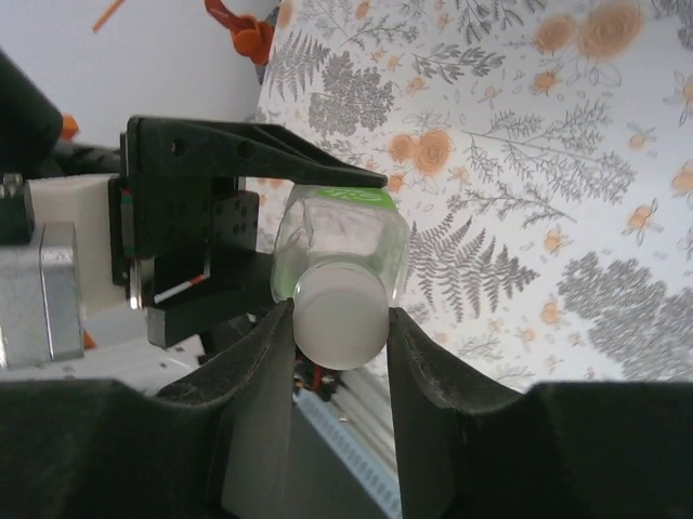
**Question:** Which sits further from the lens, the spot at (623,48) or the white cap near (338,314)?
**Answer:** the spot at (623,48)

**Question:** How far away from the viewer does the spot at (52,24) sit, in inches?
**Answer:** around 21.1 in

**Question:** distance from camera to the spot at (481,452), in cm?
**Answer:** around 5.3 cm

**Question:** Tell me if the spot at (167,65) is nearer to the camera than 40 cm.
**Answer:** no

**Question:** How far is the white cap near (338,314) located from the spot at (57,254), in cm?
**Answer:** around 9.1 cm

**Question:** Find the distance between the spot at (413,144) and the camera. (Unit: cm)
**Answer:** around 45.1 cm

